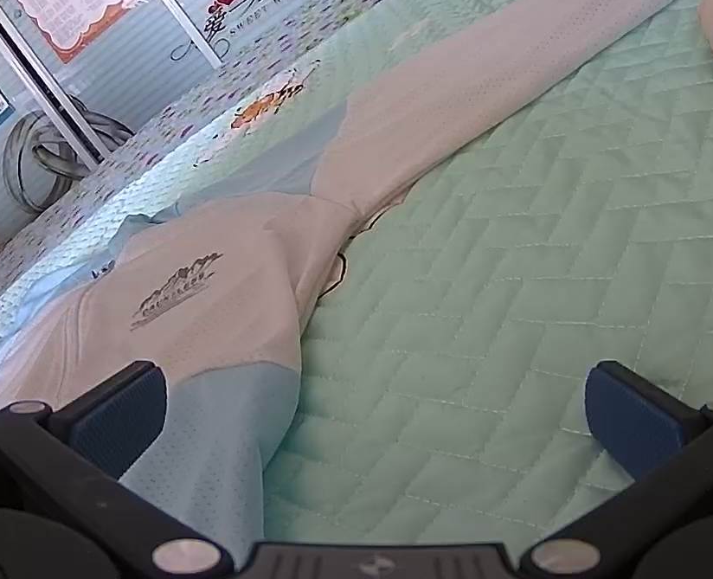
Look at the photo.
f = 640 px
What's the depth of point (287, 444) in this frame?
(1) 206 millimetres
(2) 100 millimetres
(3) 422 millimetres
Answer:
1
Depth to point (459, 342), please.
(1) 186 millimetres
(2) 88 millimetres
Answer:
1
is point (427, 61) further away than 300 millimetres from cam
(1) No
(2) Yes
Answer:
2
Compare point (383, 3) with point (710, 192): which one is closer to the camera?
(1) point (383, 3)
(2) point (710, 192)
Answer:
2
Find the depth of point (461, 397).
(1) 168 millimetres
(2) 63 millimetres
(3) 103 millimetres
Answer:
1
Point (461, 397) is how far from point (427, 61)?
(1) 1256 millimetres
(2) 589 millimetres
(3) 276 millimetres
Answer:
3
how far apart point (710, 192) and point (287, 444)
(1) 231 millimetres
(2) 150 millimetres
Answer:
2
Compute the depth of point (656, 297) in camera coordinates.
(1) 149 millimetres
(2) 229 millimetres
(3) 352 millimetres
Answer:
1
